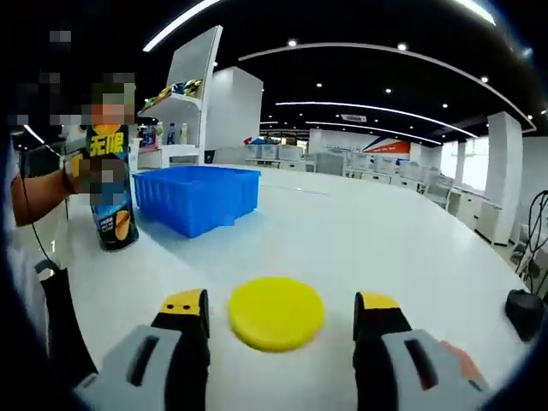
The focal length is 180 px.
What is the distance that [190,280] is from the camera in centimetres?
13.9

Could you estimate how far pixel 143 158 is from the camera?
1.042 metres

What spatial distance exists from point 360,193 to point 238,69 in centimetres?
337.6

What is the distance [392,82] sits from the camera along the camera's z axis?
8.787 ft

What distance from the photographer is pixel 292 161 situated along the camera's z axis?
2628mm

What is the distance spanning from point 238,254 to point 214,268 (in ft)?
0.116

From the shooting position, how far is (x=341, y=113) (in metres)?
5.029

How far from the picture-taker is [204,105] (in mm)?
1143

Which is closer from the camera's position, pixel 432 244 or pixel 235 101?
pixel 432 244

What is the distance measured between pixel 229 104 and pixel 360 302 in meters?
3.288

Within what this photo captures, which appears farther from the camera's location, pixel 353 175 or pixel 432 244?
pixel 353 175

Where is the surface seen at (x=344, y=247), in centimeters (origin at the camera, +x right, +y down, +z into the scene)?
(8.0, 5.3, 22.3)

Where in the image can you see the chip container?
(113, 193)

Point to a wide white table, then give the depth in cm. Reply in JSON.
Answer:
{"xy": [360, 240], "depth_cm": 24.5}

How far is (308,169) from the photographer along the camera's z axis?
8.359 ft

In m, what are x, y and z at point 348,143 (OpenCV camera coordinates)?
(2.171, -2.091, 5.453)

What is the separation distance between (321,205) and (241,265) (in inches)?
10.89

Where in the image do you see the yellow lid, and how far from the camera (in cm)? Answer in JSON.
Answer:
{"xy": [276, 312], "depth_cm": 9.2}

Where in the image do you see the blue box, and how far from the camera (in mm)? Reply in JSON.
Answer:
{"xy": [199, 197], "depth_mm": 206}

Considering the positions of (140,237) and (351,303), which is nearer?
(351,303)

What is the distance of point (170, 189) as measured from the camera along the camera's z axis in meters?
0.199
